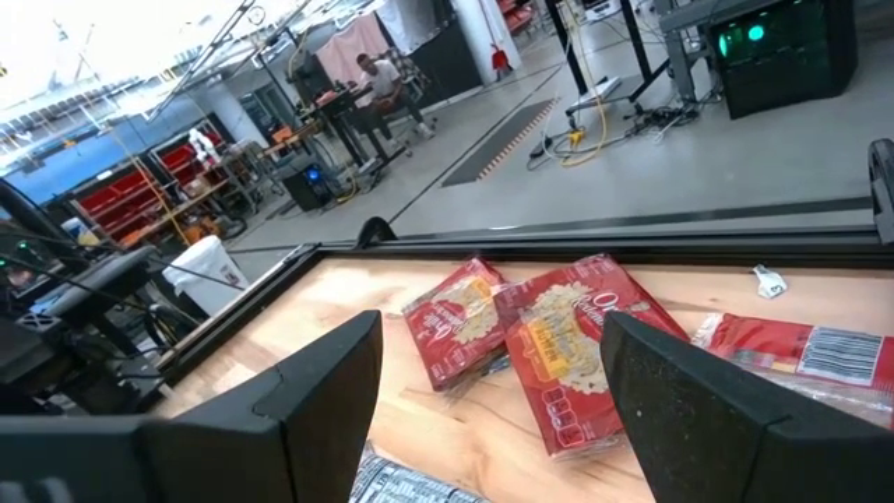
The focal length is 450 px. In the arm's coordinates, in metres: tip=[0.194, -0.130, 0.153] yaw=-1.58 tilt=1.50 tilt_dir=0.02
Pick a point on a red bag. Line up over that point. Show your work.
Red bag: at (553, 308)
Where the gripper would land: below the image
Offset right in the image ≈ 0.004 m
Offset up in the image ≈ 0.205 m
Image right, in the arm's axes = (cos(yaw), sin(yaw)) = (cos(-1.58), sin(-1.58)) = (-0.009, -1.000)
Image up, in the arm's axes = (-sin(yaw), cos(yaw)) = (1.000, -0.009)
Move = offset right × image right + offset up × image up = 0.004 × (-0.009, -1.000) + 0.205 × (1.000, -0.009) = (0.205, -0.006) m
Target = tip + move = (0.194, -0.130) + (0.205, -0.006) = (0.399, -0.136) m
Distance to move = √(0.205² + (-0.006)²) = 0.205 m
Already lined up (within 0.02 m)? 0.205 ≥ 0.02, so no
